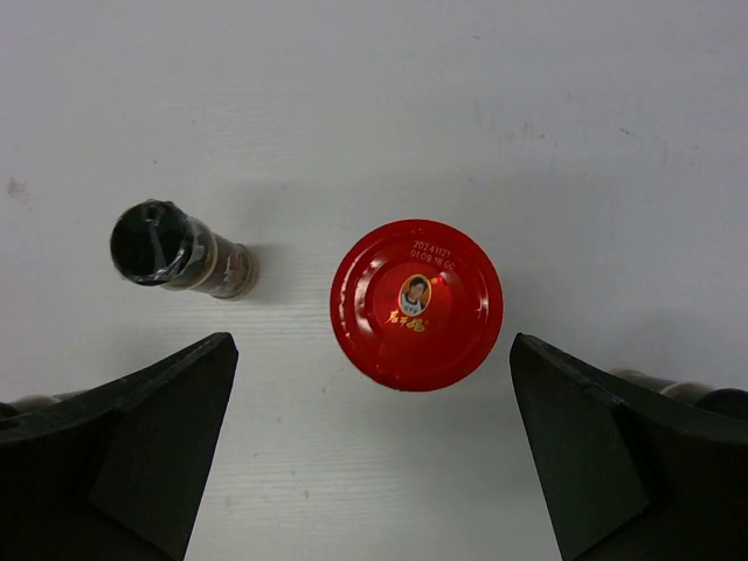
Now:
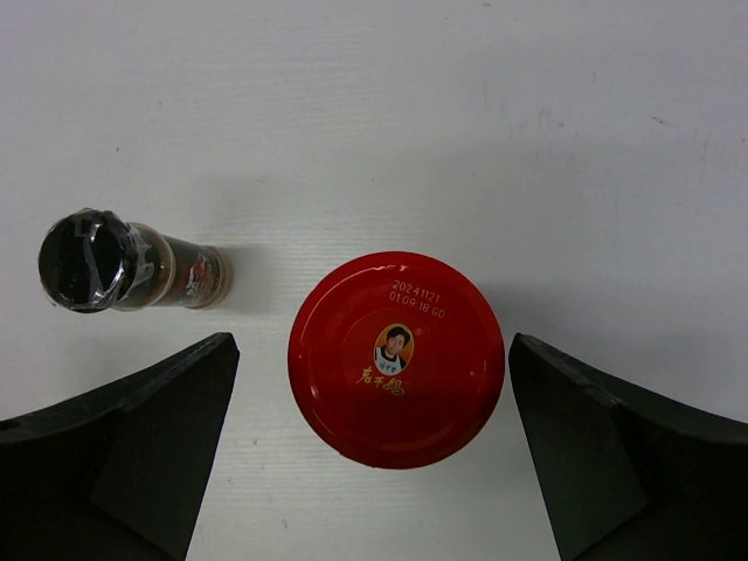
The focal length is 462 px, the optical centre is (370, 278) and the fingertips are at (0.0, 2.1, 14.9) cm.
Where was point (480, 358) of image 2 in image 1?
[484, 300]
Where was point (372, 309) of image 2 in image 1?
[397, 263]
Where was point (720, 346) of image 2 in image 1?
[688, 323]
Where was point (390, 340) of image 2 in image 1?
[412, 288]
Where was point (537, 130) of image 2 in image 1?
[521, 141]
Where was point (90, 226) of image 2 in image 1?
[155, 213]
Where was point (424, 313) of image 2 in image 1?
[439, 266]
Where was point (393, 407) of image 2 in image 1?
[415, 341]
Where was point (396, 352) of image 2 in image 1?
[417, 297]
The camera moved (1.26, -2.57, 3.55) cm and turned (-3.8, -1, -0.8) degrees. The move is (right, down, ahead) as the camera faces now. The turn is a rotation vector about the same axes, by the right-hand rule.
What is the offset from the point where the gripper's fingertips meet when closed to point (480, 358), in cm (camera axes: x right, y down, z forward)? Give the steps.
Same point in image 1: (484, 300)
Lens distortion: small
Without the rotation = (484, 300) rotated by (3.8, 1, 0.8) degrees = (492, 271)
Shift in y = 271 − 358 = -87 px
Pixels from centre = 271 − 278 = -7 px
Depth = (focal length × move down − pixels from centre × move ahead) ÷ shift = (462 × (-2.57) − (-7) × 3.55) ÷ (-87) = (-1187.34 − (-24.85)) ÷ (-87) = -1162.49 ÷ (-87) = 13.4 cm
Right of the camera = (x − centre x) × depth ÷ focal length = (480 − 370) × 13.4 ÷ 462 = 3.2 cm
Down from the camera = (y − centre y) × depth ÷ focal length = (358 − 278) × 13.4 ÷ 462 = 2.3 cm
From the fingertips = (right, down, depth) − fingertips = (3.2, 2.3, 13.4) − (0.0, 2.1, 14.9) = (3.2, 0.2, -1.5) cm
Between the fingers? maybe
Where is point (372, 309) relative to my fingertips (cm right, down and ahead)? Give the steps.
Same point in image 1: (397, 263)
Lens distortion: small
Without the rotation = (397, 263) rotated by (3.8, 1, 0.8) degrees = (406, 233)
Shift in y = 233 − 309 = -76 px
Pixels from centre = 233 − 278 = -45 px
Depth = (focal length × move down − pixels from centre × move ahead) ÷ shift = (462 × (-2.57) − (-45) × 3.55) ÷ (-76) = (-1187.34 − (-159.75)) ÷ (-76) = -1027.59 ÷ (-76) = 13.5 cm
Right of the camera = (x − centre x) × depth ÷ focal length = (372 − 370) × 13.5 ÷ 462 = 0.1 cm
Down from the camera = (y − centre y) × depth ÷ focal length = (309 − 278) × 13.5 ÷ 462 = 0.9 cm
From the fingertips = (right, down, depth) − fingertips = (0.1, 0.9, 13.5) − (0.0, 2.1, 14.9) = (0.1, -1.2, -1.4) cm
Between the fingers? maybe
